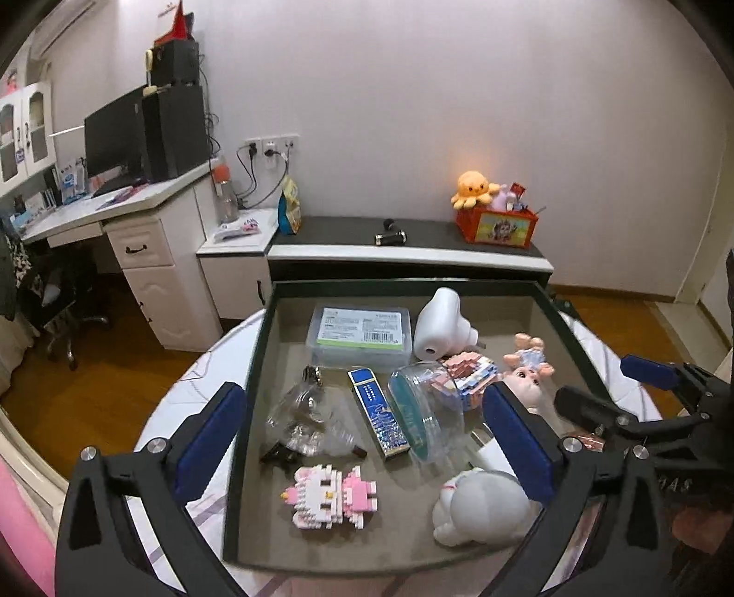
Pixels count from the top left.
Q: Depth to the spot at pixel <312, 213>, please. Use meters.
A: 1.295 m.
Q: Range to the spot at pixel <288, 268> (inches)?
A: 41.2 in.
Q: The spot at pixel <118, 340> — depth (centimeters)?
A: 109.8 cm.
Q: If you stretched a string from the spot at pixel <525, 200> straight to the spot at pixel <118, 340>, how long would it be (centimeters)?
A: 228.0 cm.
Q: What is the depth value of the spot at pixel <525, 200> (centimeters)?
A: 124.5 cm.
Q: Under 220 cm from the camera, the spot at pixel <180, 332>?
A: Yes.
